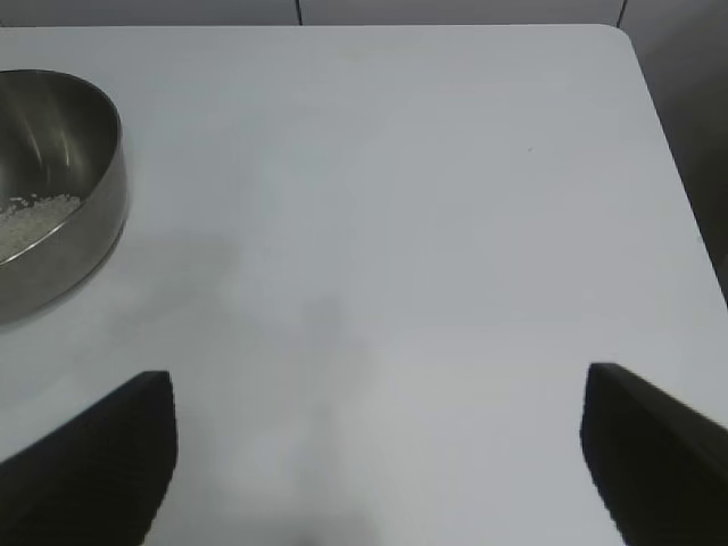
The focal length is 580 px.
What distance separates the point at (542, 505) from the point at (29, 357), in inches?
12.8 inches
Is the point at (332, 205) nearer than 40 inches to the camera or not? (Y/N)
Y
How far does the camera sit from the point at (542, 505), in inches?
12.6 inches
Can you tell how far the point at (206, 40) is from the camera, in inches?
25.2 inches
